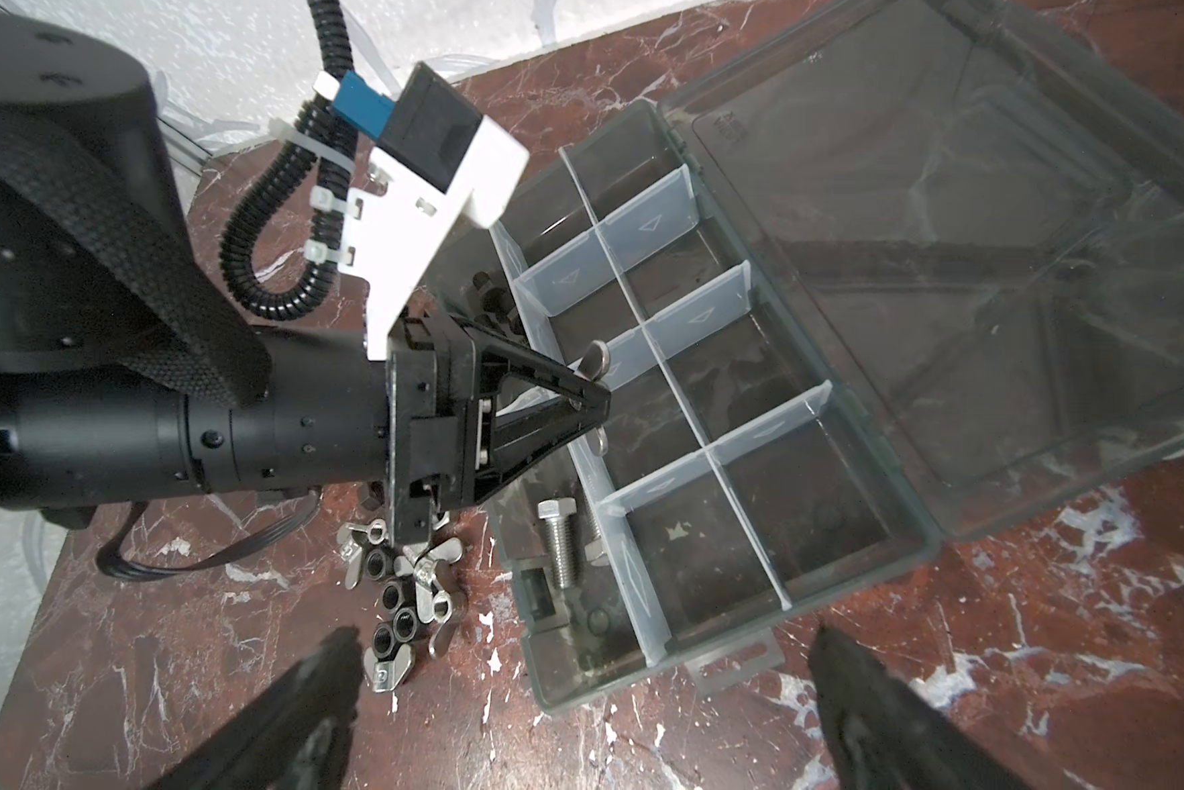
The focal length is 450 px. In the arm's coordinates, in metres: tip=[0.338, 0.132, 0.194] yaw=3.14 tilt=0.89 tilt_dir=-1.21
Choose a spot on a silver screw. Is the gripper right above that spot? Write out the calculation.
Silver screw: at (559, 542)
Spot straight below the gripper: (707, 594)
Gap right in the picture ~ -0.083 m
Gap up in the picture ~ 0.028 m
Picture right, in the arm's axes = (cos(yaw), sin(yaw)) = (cos(3.14), sin(3.14)) = (-1.000, 0.002)
Picture up, in the arm's axes = (-sin(yaw), cos(yaw)) = (-0.002, -1.000)
Move = gap right * picture right + gap up * picture up = -0.083 * (-1.000, 0.002) + 0.028 * (-0.002, -1.000) = (0.083, -0.028) m
Target = tip + move = (0.338, 0.132) + (0.083, -0.028) = (0.421, 0.104) m
Distance to move = sqrt(0.083**2 + (-0.028)**2) = 0.088 m
Lined up (within 0.02 m)? 0.088 >= 0.02, so no
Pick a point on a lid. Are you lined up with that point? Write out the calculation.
Lid: at (964, 193)
Spot straight below the gripper: (707, 594)
Gap right in the picture ~ 0.166 m
Gap up in the picture ~ 0.202 m
Picture right, in the arm's axes = (cos(yaw), sin(yaw)) = (cos(3.14), sin(3.14)) = (-1.000, 0.002)
Picture up, in the arm's axes = (-sin(yaw), cos(yaw)) = (-0.002, -1.000)
Move = gap right * picture right + gap up * picture up = 0.166 * (-1.000, 0.002) + 0.202 * (-0.002, -1.000) = (-0.166, -0.202) m
Target = tip + move = (0.338, 0.132) + (-0.166, -0.202) = (0.172, -0.070) m
Distance to move = sqrt((-0.166)**2 + (-0.202)**2) = 0.261 m
Lined up (within 0.02 m)? 0.261 >= 0.02, so no
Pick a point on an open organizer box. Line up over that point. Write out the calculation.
Open organizer box: at (860, 577)
Spot straight below the gripper: (707, 594)
Gap right in the picture ~ 0.072 m
Gap up in the picture ~ 0.010 m
Picture right, in the arm's axes = (cos(yaw), sin(yaw)) = (cos(3.14), sin(3.14)) = (-1.000, 0.002)
Picture up, in the arm's axes = (-sin(yaw), cos(yaw)) = (-0.002, -1.000)
Move = gap right * picture right + gap up * picture up = 0.072 * (-1.000, 0.002) + 0.010 * (-0.002, -1.000) = (-0.072, -0.010) m
Target = tip + move = (0.338, 0.132) + (-0.072, -0.010) = (0.266, 0.122) m
Distance to move = sqrt((-0.072)**2 + (-0.010)**2) = 0.073 m
Lined up before the move (within 0.02 m)? 0.073 >= 0.02, so no
